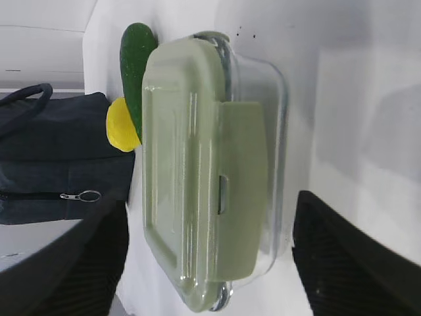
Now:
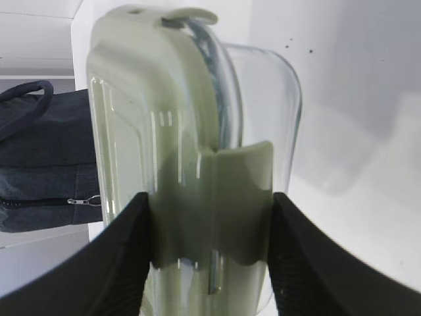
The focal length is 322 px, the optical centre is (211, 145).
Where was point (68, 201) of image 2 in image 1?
[61, 195]
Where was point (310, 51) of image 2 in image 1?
[254, 36]
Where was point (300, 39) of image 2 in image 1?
[247, 26]
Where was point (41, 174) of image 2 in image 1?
[35, 168]
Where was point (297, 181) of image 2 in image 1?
hidden
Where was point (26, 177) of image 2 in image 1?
[21, 170]
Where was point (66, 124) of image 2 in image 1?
[62, 123]
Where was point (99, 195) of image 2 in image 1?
[90, 191]
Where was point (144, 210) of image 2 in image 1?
on the gripper
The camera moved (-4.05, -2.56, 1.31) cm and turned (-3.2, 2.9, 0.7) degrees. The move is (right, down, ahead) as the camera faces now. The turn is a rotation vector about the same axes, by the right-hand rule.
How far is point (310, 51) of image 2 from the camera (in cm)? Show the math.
Match in image 1: (254, 36)
Lens distortion: small
With the camera's turn undone = (254, 36) rotated by (3.2, -2.9, -0.7) degrees = (237, 16)
Disparity in x = 237 − 310 = -73 px
Pixels from centre = 237 − 211 = 26 px
Depth = (focal length × move right − pixels from centre × move ahead) / disparity = (322 × (-4.05) − 26 × 1.31) / (-73) = (-1304.1 − 34.06) / (-73) = -1338.16 / (-73) = 18.3 cm
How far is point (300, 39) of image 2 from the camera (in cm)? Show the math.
Match in image 1: (247, 26)
Lens distortion: small
With the camera's turn undone = (247, 26) rotated by (3.2, -2.9, -0.7) degrees = (230, 5)
Disparity in x = 230 − 300 = -70 px
Pixels from centre = 230 − 211 = 19 px
Depth = (focal length × move right − pixels from centre × move ahead) / disparity = (322 × (-4.05) − 19 × 1.31) / (-70) = (-1304.1 − 24.89) / (-70) = -1328.99 / (-70) = 19.0 cm
